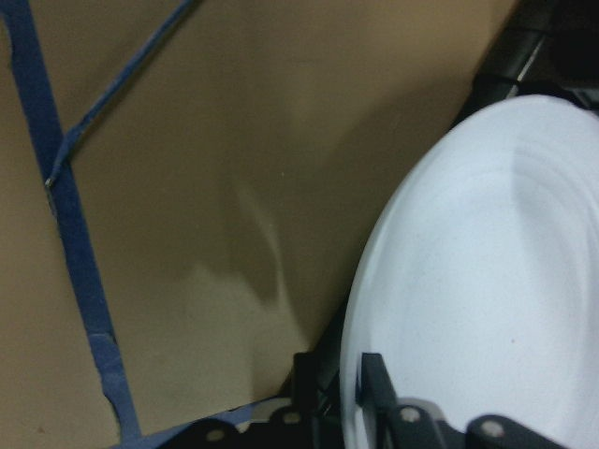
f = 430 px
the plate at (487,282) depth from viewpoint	19.6cm.
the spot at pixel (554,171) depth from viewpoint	19.3cm.
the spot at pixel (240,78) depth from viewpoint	16.3cm.
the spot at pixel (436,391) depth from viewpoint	18.6cm.
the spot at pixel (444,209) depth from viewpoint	17.5cm.
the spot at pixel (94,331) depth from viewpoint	16.9cm.
